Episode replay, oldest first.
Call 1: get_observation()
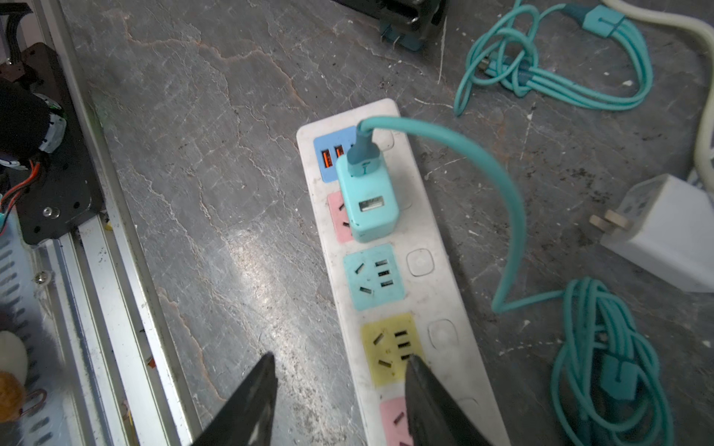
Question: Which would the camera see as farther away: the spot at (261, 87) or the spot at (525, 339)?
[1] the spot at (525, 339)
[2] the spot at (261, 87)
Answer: 2

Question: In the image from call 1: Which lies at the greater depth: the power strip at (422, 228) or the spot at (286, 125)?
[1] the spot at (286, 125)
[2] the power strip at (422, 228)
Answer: 1

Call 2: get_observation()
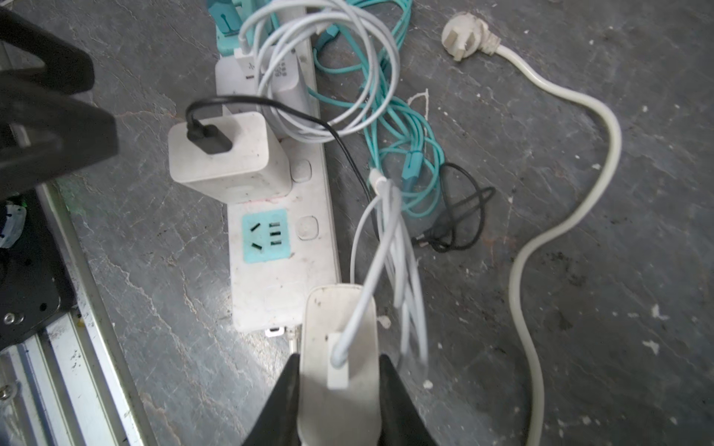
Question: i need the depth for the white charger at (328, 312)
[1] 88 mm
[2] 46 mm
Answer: 1

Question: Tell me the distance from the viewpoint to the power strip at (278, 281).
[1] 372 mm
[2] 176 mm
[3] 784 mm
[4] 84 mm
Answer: 2

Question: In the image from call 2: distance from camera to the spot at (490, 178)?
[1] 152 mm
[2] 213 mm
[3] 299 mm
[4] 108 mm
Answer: 2

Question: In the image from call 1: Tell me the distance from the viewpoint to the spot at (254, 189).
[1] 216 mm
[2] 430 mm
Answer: 1

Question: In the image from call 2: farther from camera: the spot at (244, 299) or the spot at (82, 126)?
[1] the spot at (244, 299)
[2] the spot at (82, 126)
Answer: 1

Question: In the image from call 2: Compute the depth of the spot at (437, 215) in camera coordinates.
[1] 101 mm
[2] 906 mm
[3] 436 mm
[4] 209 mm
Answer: 4

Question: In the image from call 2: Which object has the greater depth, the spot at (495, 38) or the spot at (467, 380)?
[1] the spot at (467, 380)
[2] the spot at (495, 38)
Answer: 2

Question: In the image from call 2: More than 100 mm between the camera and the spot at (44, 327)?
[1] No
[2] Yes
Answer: 2

